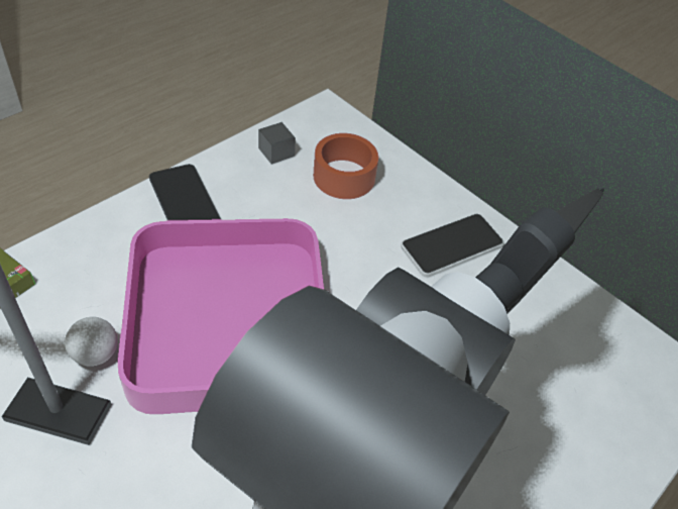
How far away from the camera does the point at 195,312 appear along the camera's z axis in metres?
0.902

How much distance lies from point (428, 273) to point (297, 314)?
2.109 feet

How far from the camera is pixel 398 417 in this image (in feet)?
1.013

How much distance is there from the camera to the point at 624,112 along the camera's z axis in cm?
98.4

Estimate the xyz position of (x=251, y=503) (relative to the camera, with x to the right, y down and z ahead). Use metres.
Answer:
(-0.092, 0.264, 0.753)

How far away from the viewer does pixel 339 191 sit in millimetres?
1046

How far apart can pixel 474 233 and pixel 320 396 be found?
2.436 feet

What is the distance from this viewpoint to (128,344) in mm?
836

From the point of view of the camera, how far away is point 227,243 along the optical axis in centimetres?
97.5

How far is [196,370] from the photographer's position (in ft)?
2.783

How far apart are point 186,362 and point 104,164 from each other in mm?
1532

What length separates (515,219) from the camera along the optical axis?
1.256 m

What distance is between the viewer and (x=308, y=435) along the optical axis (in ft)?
1.019

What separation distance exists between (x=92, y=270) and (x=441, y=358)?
624 mm

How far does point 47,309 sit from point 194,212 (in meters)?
0.230

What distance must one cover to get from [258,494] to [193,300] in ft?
1.978

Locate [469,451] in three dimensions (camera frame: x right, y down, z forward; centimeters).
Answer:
(5.6, 8.5, 30.0)

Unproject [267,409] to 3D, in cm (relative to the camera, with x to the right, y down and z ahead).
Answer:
(-3.2, 6.9, 31.8)
